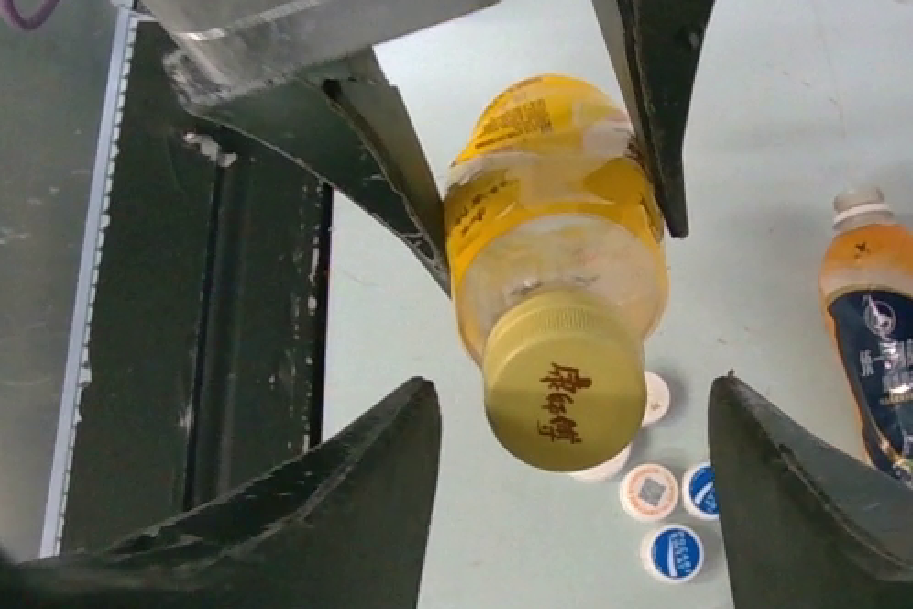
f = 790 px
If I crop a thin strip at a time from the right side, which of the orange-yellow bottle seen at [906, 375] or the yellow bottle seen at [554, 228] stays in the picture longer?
the yellow bottle

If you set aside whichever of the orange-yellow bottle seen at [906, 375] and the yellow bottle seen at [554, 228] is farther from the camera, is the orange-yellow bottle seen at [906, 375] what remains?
no

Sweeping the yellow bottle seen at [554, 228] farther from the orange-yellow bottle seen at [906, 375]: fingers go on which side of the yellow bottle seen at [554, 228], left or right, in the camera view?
right

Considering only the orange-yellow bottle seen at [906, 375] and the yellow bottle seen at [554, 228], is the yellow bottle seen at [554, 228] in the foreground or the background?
the foreground

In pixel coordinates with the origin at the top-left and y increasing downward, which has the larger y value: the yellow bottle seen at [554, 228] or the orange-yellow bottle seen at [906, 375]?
the orange-yellow bottle

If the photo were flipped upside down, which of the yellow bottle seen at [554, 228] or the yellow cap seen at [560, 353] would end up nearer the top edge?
the yellow cap

